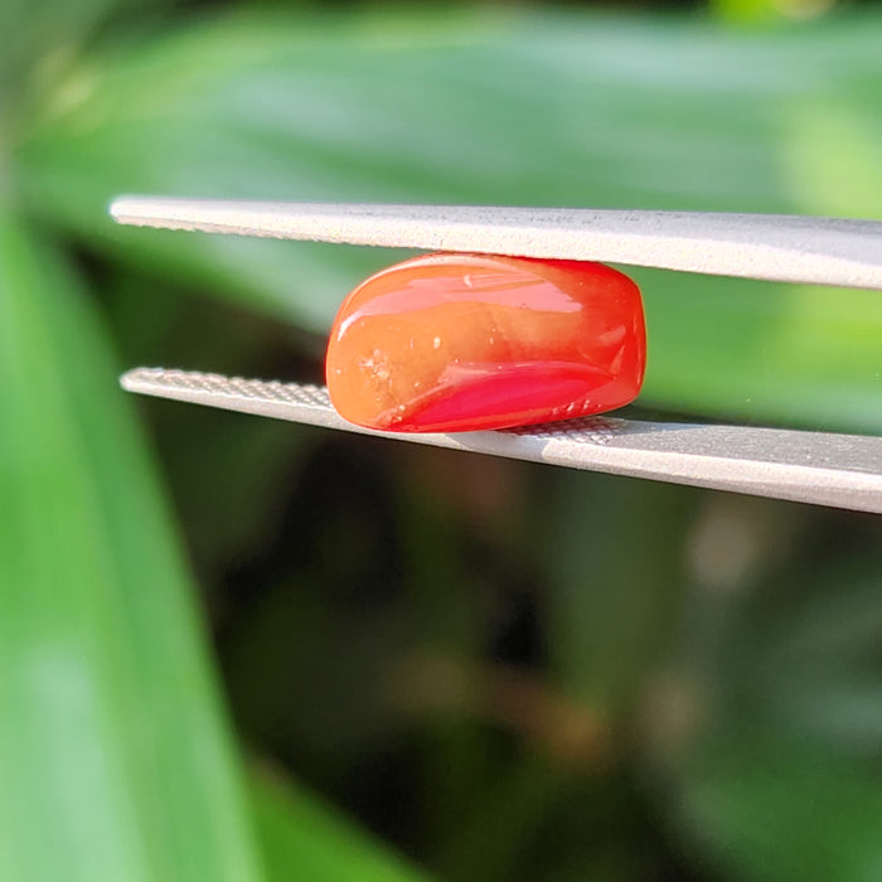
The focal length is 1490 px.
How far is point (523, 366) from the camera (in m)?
0.049
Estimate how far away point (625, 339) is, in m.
0.051
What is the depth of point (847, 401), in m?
0.064
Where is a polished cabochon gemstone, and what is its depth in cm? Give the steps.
Position in the image: (484, 344)
Edges: (328, 357), (643, 332)
Span in pixels = √((643 − 328)² + (357 − 332)²) = 316 px
Real span ≈ 1.1 cm
Distance = focal length × real span / span in pixels = 1490 × 1.1 / 316 = 5.2 cm
